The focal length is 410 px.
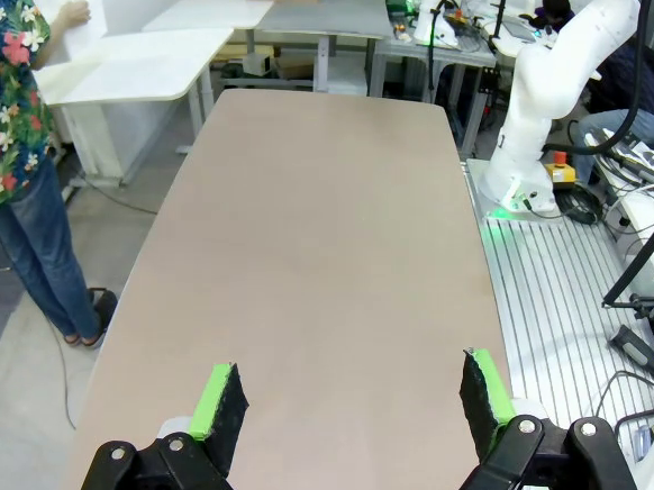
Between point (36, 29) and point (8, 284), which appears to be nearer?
point (36, 29)

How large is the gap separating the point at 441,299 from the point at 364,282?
0.412 feet

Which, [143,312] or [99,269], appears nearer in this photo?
[143,312]

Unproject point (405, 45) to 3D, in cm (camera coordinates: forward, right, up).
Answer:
(180.9, 38.5, 97.7)

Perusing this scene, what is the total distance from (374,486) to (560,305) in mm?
603

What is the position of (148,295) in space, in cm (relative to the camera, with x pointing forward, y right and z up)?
(60.4, -28.4, -8.0)

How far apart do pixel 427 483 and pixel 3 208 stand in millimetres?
1269

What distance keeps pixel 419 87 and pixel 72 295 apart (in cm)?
230.6

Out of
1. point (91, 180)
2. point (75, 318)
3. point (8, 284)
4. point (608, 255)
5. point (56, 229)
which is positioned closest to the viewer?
point (608, 255)

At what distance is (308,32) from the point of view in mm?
1698

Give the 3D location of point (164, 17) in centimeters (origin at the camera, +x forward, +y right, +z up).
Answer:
(188.5, -89.5, 126.2)

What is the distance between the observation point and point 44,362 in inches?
55.88

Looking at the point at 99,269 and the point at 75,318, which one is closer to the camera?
the point at 75,318

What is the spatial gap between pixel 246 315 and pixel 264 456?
0.215m

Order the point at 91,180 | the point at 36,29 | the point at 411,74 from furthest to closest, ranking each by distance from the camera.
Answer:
the point at 411,74 > the point at 91,180 > the point at 36,29

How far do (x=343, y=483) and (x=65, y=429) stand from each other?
138.4 centimetres

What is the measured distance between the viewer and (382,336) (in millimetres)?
580

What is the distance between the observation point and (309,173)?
0.821 meters

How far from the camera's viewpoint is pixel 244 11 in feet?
6.200

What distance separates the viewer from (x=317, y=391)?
0.520m

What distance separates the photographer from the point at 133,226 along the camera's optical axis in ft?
6.458

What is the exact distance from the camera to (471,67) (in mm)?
2131

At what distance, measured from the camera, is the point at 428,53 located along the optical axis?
178.6cm
